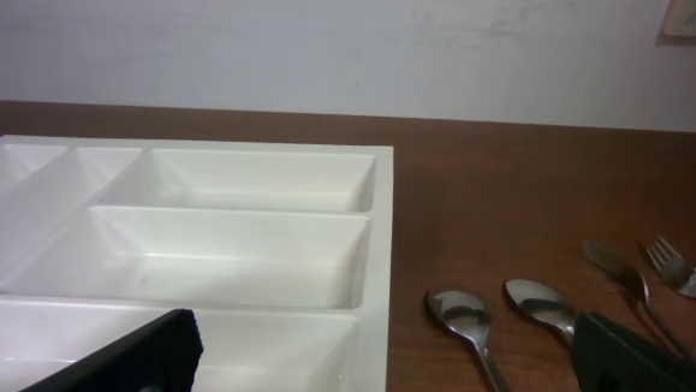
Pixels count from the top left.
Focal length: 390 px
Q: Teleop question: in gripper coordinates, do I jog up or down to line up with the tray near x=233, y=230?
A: down
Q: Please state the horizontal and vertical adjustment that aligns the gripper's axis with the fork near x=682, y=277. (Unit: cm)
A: right 26.3 cm, then down 14.2 cm
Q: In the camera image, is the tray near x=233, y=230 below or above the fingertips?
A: above
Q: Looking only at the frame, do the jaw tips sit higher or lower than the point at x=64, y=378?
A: higher
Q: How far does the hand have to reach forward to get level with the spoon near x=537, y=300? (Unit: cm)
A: about 17.9 cm
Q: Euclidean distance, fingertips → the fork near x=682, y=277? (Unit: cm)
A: about 36.2 cm
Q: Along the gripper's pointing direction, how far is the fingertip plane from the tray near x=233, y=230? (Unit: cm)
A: about 21.7 cm
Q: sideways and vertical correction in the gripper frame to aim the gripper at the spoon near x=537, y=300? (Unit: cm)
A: right 12.7 cm, then down 14.5 cm
